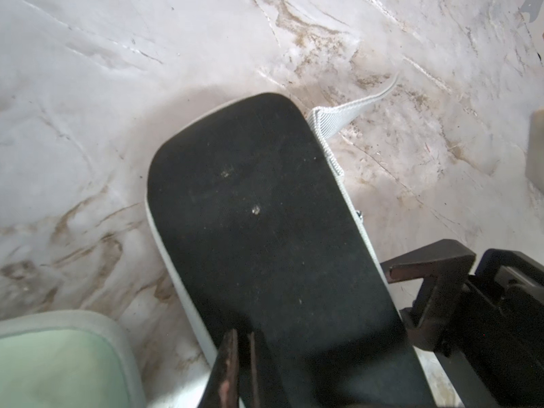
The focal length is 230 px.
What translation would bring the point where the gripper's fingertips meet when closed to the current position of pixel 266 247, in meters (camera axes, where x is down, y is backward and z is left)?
(-0.036, -0.005, -0.008)

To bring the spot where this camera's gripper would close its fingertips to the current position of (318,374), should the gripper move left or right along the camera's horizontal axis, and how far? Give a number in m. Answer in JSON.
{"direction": "right", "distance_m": 0.029}

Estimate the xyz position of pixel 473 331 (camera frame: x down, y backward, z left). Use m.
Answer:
(0.063, -0.131, -0.105)

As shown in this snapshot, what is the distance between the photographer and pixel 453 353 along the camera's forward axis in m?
0.14

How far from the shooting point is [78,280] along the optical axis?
3.68 inches

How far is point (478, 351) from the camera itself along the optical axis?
127 mm

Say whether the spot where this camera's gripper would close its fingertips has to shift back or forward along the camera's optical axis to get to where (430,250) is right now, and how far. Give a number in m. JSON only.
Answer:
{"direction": "forward", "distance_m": 0.049}

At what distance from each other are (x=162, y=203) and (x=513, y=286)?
16.5 cm

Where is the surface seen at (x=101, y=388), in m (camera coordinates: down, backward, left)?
(0.053, -0.062, 0.052)

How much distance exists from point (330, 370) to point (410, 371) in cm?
3.8

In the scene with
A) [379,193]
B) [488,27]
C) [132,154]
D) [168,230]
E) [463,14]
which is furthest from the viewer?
[488,27]

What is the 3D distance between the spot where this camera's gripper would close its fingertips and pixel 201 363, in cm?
3.8

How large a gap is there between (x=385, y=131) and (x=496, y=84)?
8.27 inches

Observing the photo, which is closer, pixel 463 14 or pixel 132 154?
pixel 132 154

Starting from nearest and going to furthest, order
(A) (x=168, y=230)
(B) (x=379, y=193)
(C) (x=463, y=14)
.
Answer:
(A) (x=168, y=230)
(B) (x=379, y=193)
(C) (x=463, y=14)

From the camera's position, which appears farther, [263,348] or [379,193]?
[379,193]

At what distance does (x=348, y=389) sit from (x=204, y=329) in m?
0.06

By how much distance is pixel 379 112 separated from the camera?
20.7 centimetres

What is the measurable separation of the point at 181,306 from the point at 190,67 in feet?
0.43

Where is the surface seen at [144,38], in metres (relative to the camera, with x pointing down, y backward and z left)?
(-0.090, -0.129, 0.075)

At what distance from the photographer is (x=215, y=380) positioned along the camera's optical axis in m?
0.06

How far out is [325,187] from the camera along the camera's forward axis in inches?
4.31

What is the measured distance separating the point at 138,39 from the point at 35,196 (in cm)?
9.7

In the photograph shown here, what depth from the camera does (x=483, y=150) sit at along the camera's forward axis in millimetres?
266

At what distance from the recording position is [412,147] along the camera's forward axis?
217 mm

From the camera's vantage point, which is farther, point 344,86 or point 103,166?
point 344,86

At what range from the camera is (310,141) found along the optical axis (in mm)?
112
